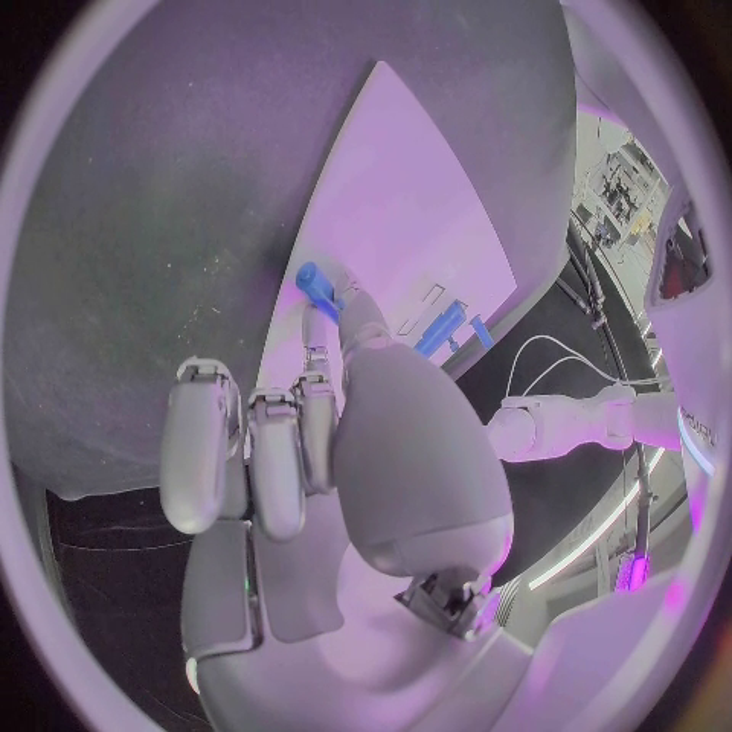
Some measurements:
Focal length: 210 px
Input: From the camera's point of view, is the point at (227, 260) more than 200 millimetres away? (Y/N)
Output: N
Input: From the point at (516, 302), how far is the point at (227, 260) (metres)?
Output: 0.536 metres
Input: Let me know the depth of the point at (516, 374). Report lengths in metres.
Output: 0.613 metres
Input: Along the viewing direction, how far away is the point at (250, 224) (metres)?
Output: 0.083 metres
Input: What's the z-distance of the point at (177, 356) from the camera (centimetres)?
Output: 10.8 centimetres
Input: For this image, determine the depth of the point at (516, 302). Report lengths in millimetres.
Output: 391 millimetres
